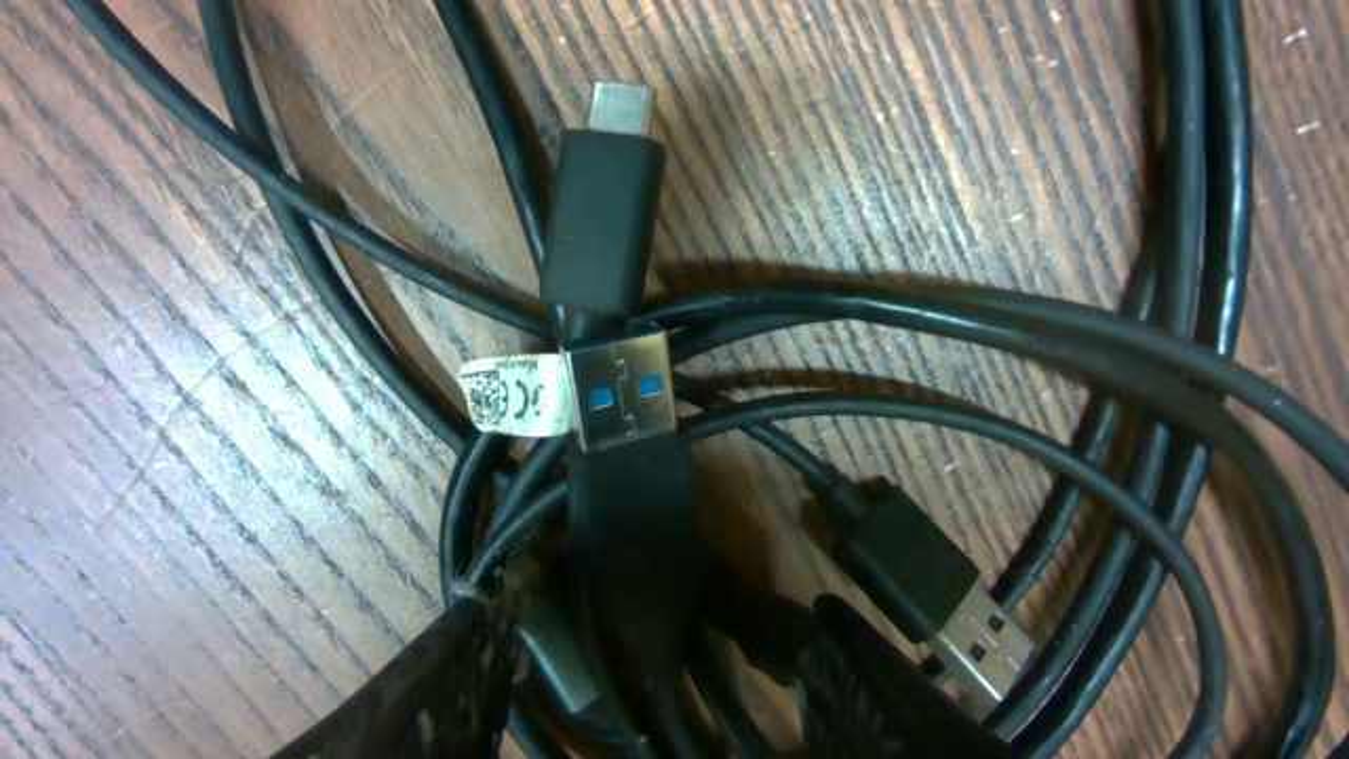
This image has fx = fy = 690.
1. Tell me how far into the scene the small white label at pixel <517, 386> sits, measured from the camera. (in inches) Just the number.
3.6
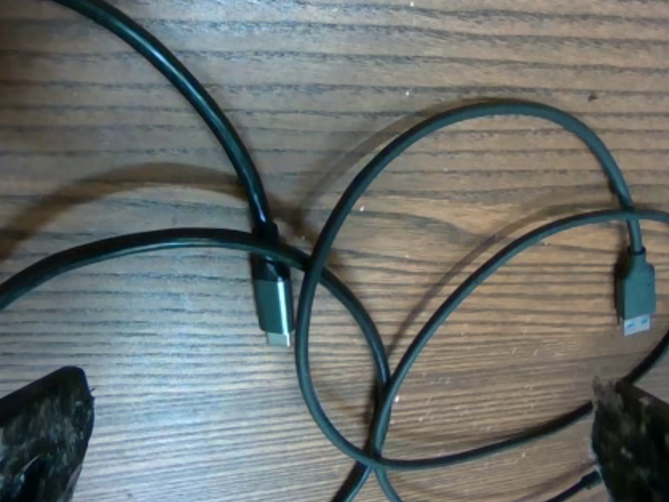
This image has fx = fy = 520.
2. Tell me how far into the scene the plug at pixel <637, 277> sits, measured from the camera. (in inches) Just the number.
8.2
